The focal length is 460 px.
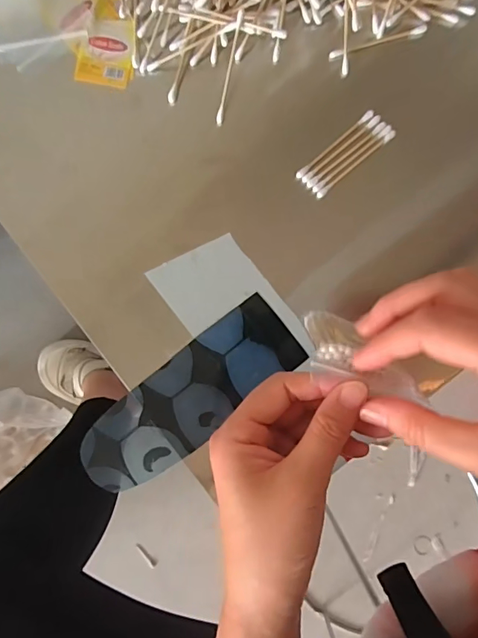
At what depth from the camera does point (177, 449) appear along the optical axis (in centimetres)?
32.3

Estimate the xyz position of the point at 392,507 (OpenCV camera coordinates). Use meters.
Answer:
(0.262, 0.321, 0.778)

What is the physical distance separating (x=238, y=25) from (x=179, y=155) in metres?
0.095

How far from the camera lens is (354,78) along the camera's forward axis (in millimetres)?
403

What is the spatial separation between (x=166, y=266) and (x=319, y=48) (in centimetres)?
21.0

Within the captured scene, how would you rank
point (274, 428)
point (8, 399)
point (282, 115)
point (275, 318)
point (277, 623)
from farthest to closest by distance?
point (8, 399) > point (282, 115) > point (275, 318) > point (274, 428) > point (277, 623)

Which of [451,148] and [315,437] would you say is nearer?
[315,437]

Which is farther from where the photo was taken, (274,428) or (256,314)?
(256,314)

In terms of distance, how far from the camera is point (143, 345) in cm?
32.8

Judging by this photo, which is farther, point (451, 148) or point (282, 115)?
point (451, 148)

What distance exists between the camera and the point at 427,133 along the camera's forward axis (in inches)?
17.22

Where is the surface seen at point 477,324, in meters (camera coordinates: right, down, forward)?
(0.100, 0.002, 0.191)

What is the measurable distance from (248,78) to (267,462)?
0.283 meters

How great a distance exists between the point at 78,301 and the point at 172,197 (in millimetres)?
105

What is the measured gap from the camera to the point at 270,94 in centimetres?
36.4

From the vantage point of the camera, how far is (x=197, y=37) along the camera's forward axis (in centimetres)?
33.1

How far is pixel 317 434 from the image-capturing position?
8.82 inches

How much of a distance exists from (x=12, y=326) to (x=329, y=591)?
70.9cm

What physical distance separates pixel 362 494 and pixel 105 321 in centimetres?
62.2

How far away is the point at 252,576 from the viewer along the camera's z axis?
215mm

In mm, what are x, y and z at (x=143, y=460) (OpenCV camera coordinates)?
(-68, 101, 325)

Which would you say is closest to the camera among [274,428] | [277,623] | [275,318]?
[277,623]

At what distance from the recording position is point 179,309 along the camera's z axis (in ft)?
1.074
